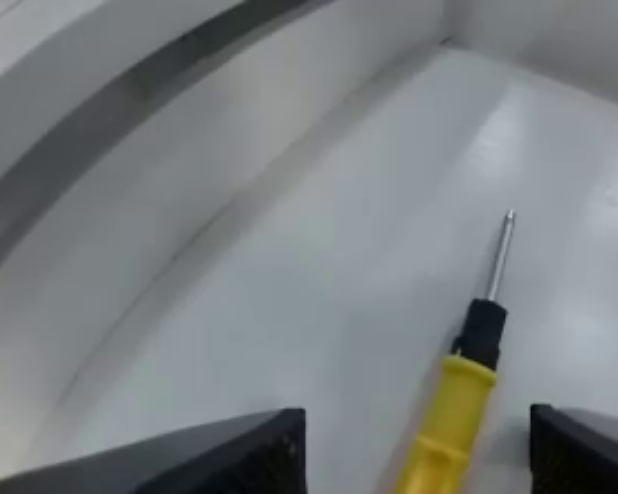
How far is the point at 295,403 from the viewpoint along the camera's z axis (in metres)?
0.117

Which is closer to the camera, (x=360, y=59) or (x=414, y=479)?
(x=414, y=479)

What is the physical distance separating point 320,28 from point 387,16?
0.062 meters

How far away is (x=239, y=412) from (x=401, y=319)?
0.069 meters

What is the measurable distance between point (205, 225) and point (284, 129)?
0.065 meters

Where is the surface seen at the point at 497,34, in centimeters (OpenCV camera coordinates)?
(14.1, -17.5, 21.6)

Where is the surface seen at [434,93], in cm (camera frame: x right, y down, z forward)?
(7.6, -10.0, 19.4)

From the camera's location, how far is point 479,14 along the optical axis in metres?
0.217

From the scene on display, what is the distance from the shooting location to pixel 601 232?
0.383 feet

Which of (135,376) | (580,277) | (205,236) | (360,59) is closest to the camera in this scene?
(580,277)

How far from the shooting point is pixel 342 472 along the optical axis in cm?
10.1

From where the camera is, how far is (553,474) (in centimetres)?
5.8

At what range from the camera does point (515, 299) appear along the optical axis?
0.114m

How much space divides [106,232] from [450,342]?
0.462 feet

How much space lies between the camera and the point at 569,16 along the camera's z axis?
166 millimetres

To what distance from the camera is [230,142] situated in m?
0.162

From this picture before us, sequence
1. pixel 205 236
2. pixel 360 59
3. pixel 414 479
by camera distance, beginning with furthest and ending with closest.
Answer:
pixel 360 59 > pixel 205 236 > pixel 414 479

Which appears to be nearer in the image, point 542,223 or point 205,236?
point 542,223

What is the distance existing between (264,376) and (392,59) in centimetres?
21.4

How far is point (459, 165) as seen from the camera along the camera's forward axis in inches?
6.16

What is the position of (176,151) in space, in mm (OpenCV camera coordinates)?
(-57, -40, 145)

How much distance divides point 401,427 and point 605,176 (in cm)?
16.3

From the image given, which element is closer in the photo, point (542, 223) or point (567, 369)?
point (567, 369)
